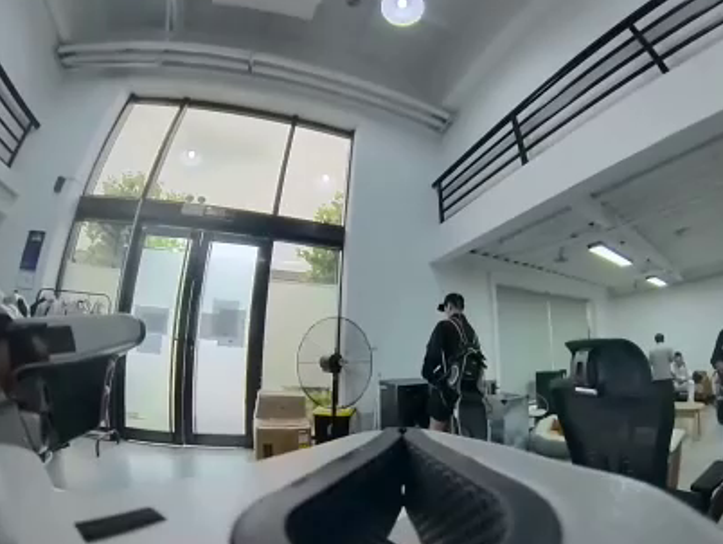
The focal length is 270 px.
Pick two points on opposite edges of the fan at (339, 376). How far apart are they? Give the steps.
Real size: about 69.2 cm
Opposite edges: (299, 376), (371, 376)
Size in pixels = 371 - 299 = 72 px
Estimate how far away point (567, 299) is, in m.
5.190
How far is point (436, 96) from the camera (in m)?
3.840
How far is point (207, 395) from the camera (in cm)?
246.3
